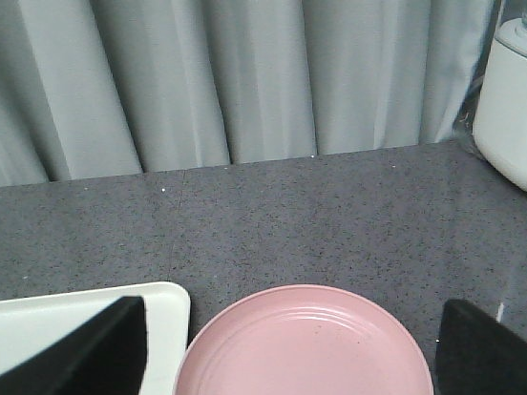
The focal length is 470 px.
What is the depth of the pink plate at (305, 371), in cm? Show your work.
Actual span ≈ 19.6 cm
Edge pixels: (179, 371), (428, 371)
Apparent span = 428 - 179 = 249 px
Depth = focal length · actual span / apparent span = 470 · 19.6 / 249 = 37.0 cm
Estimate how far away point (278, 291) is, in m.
0.45
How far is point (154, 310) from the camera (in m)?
0.47
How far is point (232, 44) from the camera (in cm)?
61.9
